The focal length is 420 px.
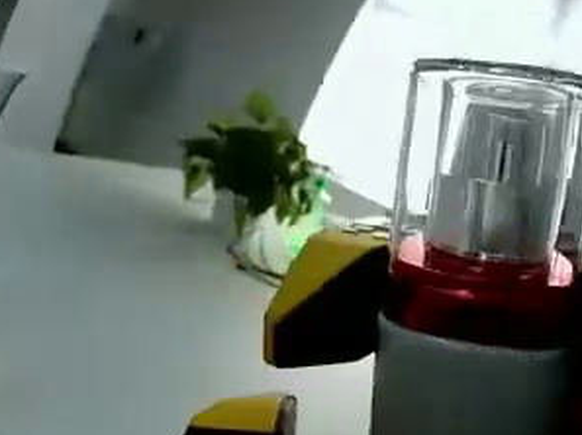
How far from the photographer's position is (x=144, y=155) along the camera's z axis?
3.018 m

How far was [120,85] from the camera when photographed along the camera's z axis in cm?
313.1

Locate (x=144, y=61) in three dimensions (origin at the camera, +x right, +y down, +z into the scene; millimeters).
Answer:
(-1253, -1185, 3041)

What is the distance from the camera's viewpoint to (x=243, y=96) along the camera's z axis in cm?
270.0

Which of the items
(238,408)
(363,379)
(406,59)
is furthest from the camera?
(406,59)

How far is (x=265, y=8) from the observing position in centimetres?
265.5

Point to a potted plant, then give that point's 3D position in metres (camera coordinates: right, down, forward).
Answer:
(251,161), at (-0.098, -0.132, 1.003)

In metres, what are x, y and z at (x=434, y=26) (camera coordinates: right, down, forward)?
(0.814, -1.185, 2.256)

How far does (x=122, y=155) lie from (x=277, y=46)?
1.477 meters

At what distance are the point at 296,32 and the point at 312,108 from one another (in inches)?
21.61

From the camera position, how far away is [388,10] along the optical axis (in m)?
2.376

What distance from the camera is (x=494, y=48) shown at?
82.78 inches

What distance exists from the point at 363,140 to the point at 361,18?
80.8 cm

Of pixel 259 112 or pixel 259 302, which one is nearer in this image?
pixel 259 302

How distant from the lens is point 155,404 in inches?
16.68

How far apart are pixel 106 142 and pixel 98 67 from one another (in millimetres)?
698

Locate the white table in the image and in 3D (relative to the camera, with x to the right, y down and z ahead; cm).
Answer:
(104,328), at (-26.5, 14.5, 51.8)

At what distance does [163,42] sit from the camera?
2.974 m

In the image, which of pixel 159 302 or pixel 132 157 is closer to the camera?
pixel 159 302
